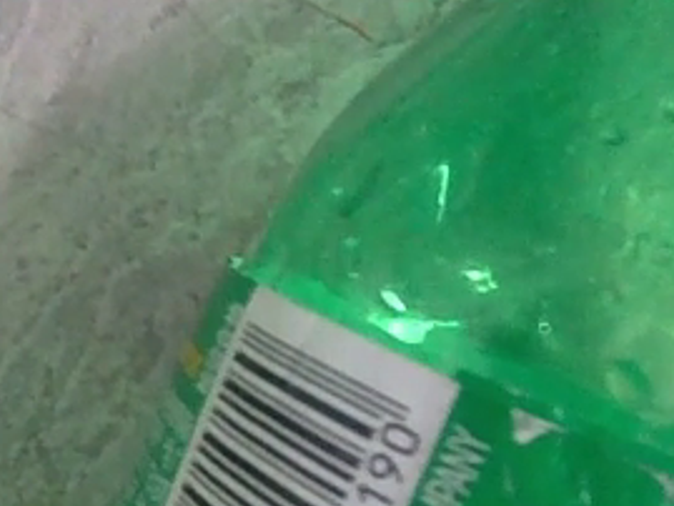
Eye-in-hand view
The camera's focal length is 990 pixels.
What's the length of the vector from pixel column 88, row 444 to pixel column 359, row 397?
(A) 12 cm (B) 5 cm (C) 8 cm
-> (B) 5 cm
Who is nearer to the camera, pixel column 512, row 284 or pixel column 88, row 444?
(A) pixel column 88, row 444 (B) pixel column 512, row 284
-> (B) pixel column 512, row 284
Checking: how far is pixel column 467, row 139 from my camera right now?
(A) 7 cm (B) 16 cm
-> (A) 7 cm
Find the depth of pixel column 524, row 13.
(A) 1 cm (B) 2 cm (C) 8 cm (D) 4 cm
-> (C) 8 cm
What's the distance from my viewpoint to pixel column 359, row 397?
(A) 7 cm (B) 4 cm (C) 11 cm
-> (A) 7 cm
